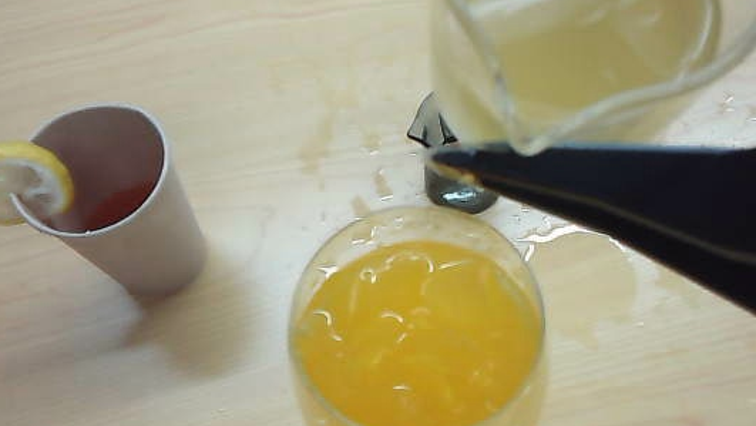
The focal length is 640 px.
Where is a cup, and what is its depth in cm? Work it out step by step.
Location: (128, 221)
Edges: (81, 255), (163, 134)
Apparent size = sqrt((163 - 81)^2 + (255 - 134)^2) = 146 px
Real size: about 7.1 cm
Distance = focal length * real size / apparent size = 640 * 7.1 / 146 = 31.1 cm
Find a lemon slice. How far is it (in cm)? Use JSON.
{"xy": [22, 168], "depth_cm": 30.0}
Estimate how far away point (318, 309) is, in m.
0.171
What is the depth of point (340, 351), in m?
0.166
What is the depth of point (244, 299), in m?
0.378
